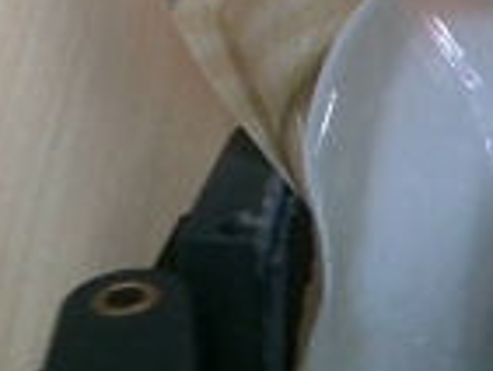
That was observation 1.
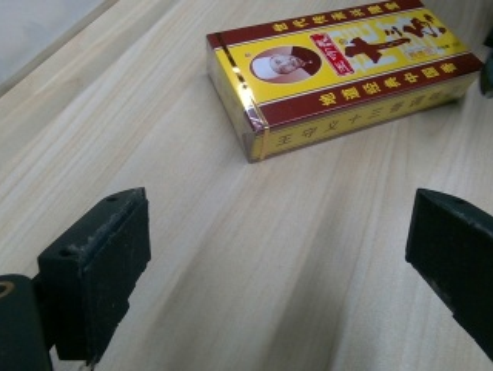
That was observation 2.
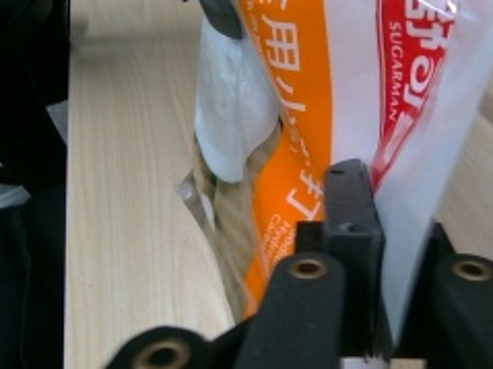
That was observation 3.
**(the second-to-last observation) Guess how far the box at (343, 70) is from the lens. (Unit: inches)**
5.8

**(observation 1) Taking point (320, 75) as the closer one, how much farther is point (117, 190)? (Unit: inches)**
1.4

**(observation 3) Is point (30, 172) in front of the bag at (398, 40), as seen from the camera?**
no

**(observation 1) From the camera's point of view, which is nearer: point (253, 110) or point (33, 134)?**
point (253, 110)

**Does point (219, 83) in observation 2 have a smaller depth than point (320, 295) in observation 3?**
no

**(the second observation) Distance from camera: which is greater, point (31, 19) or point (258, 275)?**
point (31, 19)

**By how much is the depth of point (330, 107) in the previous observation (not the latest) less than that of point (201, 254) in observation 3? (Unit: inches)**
3.6

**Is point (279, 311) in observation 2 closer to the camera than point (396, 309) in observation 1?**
no

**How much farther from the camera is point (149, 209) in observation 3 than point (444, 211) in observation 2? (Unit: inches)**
7.1

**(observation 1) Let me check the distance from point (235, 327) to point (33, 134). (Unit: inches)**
2.6

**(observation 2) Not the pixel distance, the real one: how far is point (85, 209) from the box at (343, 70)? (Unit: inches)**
4.8

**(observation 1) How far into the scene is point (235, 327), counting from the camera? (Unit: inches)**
3.0

